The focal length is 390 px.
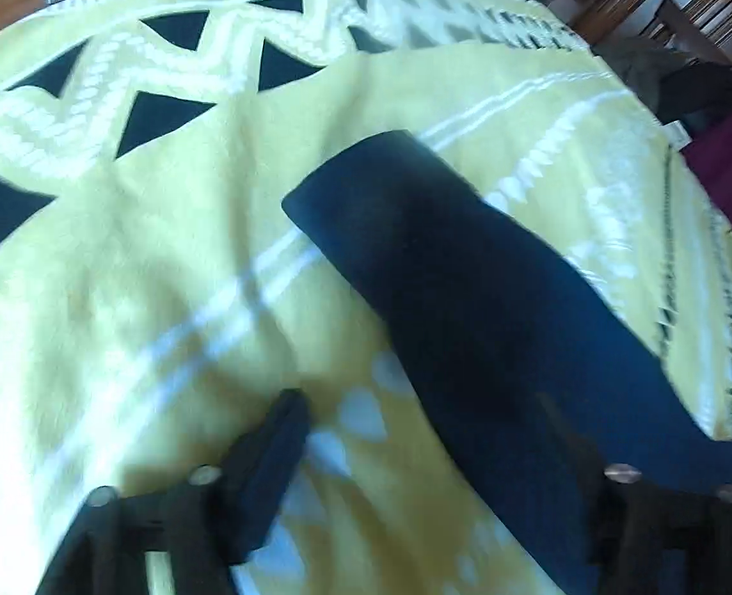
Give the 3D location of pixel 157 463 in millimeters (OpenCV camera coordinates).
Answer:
(-57, 43, 87)

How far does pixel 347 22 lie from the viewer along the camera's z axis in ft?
0.736

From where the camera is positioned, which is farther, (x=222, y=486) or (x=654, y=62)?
(x=654, y=62)

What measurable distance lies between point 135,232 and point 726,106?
5.402ft

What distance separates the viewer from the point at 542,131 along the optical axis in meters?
0.264

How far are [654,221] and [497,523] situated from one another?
1.109 feet

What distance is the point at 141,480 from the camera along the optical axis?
0.273 ft

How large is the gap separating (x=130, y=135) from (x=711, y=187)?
1530 millimetres

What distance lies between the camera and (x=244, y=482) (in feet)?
0.221

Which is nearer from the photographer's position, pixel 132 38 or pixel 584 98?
pixel 132 38

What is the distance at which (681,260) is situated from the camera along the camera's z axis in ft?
1.008

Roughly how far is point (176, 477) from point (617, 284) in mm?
245

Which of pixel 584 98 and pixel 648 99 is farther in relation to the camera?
pixel 648 99

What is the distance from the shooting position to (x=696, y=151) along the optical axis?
938 mm

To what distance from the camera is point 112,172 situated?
11.9cm

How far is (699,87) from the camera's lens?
885 mm

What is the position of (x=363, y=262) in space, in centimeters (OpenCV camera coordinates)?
(-0.1, -1.3, 14.1)

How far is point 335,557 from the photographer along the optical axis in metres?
0.100

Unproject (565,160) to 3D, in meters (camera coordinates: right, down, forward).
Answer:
(0.148, -0.105, 0.255)

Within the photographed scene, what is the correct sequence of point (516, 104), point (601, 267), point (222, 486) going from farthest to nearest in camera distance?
1. point (516, 104)
2. point (601, 267)
3. point (222, 486)

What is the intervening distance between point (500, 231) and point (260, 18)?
19.2cm

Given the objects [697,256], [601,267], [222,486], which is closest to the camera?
[222,486]

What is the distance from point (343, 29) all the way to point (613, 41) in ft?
5.659
